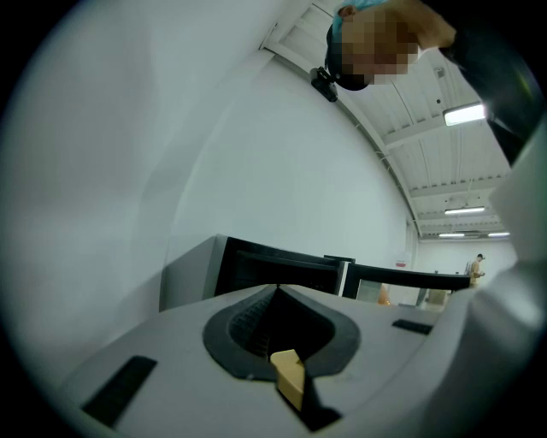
### 1 m — is the spot at (281, 229) closer than that to the camera? Write 1 for yes and 0 for no.
1

### The spot at (171, 253) — depth? Roughly is fine.
It's about 0.42 m away.

### Do you think the spot at (329, 126) or the spot at (267, 181) is closer to the camera?
The spot at (267, 181), by the look of it.

### What depth would a depth sensor at the camera report for the spot at (232, 138)? Roughly is fine.
The spot at (232, 138) sits about 0.59 m away.

### Camera-to-spot at (387, 151) range? Roughly is fine.
Roughly 1.52 m.

